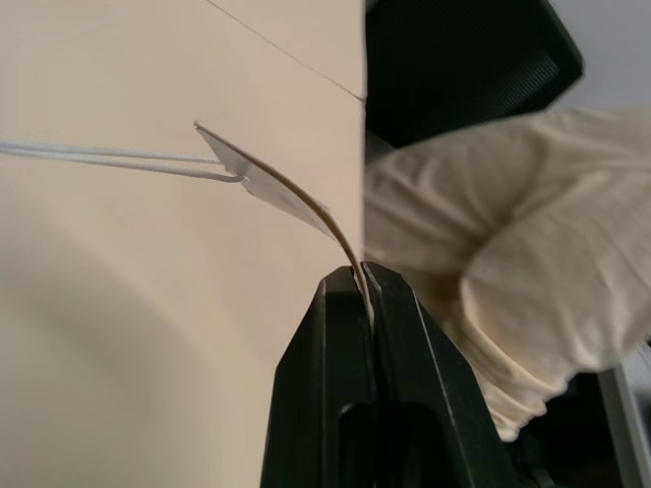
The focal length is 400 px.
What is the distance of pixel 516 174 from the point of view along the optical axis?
0.519 meters

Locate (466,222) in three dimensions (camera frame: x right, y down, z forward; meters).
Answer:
(0.205, -0.030, 0.561)

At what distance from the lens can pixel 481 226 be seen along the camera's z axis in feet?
1.796

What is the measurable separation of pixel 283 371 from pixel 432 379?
0.023 metres

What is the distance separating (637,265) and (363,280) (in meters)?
0.471

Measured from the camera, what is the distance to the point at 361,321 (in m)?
0.070

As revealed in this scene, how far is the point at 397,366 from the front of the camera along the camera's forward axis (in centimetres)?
6.2

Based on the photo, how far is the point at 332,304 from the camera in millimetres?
73

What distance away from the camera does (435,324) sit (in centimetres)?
7.0

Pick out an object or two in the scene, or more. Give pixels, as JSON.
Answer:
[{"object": "thin flat tag", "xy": [268, 183]}]

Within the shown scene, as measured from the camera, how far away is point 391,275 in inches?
3.20

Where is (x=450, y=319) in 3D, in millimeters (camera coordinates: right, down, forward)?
(161, 95, 495)

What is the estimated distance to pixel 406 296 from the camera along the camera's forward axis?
7.5 cm

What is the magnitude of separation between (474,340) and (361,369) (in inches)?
17.61
